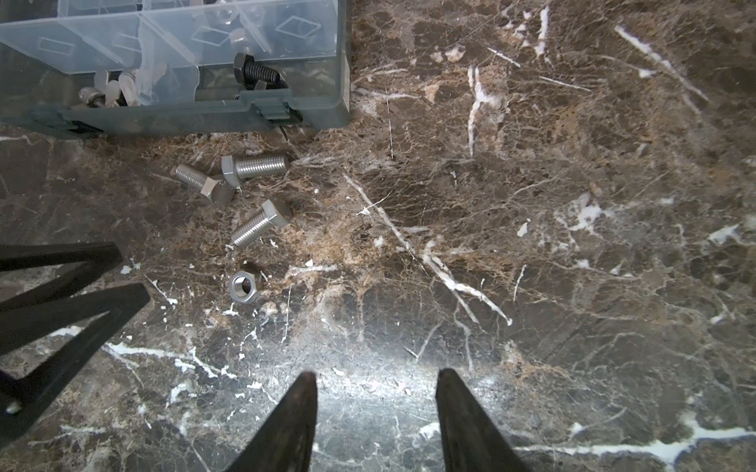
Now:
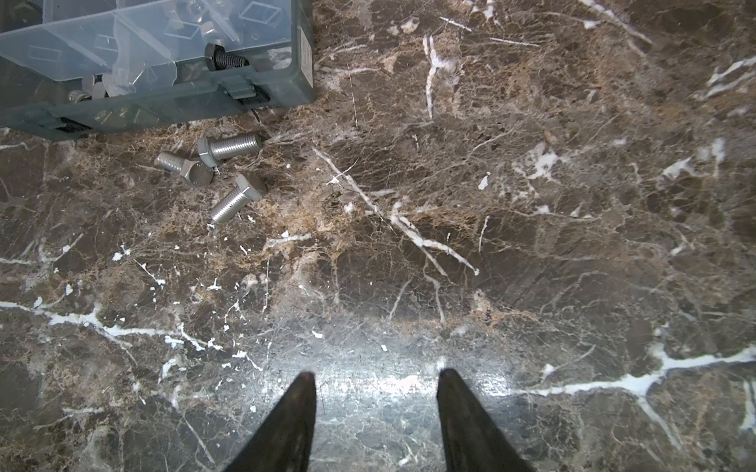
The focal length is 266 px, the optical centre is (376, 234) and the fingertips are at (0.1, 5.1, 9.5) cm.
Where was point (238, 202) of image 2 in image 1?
[262, 226]
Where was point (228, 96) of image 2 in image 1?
[259, 116]
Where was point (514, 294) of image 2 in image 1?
[546, 348]
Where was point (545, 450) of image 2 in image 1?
out of view
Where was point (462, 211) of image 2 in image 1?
[498, 256]
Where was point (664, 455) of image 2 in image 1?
out of view
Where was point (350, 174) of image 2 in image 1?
[382, 206]
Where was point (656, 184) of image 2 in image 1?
[701, 248]
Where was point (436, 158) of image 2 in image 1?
[474, 199]
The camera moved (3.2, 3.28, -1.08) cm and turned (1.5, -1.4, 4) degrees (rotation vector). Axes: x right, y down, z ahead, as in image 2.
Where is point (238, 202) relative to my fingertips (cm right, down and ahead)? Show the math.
Same point in image 1: (262, 226)
Lens distortion: small
Corrected for the turn = (262, 226) rotated by (-1.5, 1.4, -4) degrees = (270, 241)
Shift in y = 241 - 202 = 39 px
Pixels from centre = 241 - 234 = 7 px
Depth = (focal length * move down - pixels from centre * move ahead) / shift = (266 * 3.28 - 7 * (-1.08)) / 39 = (872.48 - (-7.56)) / 39 = 880.04 / 39 = 22.6 cm
Right of the camera ~ -11.8 cm
Down from the camera ~ -2.5 cm
Offset = (right, down, depth) - fingertips = (-11.8, -2.5, 22.6) - (0.1, 5.1, 9.5) = (-11.9, -7.6, 13.1) cm
Between the fingers? no
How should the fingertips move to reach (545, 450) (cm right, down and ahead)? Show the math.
Same point in image 1: out of view, so can't triangulate
Depth ~ 19.3 cm
Right of the camera ~ 12.3 cm
Down from the camera ~ 14.7 cm
Offset = (right, down, depth) - fingertips = (12.3, 14.7, 19.3) - (0.1, 5.1, 9.5) = (12.2, 9.6, 9.8) cm
Between the fingers? no
